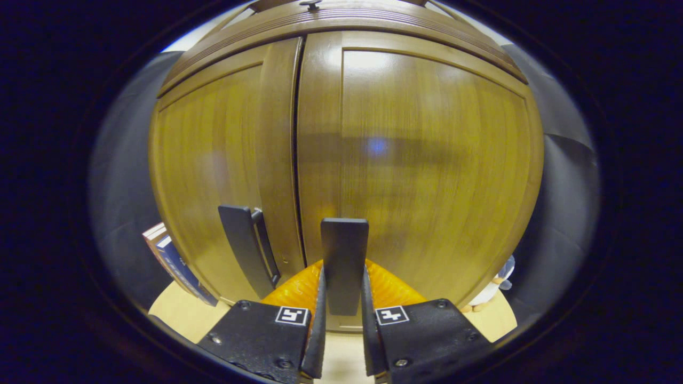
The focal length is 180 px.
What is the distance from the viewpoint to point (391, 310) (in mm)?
61

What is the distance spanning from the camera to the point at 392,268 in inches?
6.37

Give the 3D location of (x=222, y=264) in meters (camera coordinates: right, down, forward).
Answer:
(-0.163, 0.106, 0.170)

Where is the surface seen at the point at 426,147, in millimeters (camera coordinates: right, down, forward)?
(66, -44, 118)

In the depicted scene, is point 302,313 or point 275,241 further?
point 275,241

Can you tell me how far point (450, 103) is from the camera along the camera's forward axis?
0.102 m

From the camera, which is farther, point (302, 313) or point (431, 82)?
point (431, 82)

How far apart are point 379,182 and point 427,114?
7.5 cm

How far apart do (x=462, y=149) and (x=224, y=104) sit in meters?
0.219

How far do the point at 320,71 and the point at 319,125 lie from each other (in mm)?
54

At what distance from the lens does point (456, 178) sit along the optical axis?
125 mm

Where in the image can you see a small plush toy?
(493,290)

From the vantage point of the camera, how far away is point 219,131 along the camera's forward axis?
11.5 centimetres

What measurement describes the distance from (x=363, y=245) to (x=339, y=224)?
0.024 meters

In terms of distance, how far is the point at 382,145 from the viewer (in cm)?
11.9

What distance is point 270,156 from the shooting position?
4.86 inches

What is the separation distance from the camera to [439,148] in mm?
118

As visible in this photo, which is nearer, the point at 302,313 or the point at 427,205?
the point at 302,313
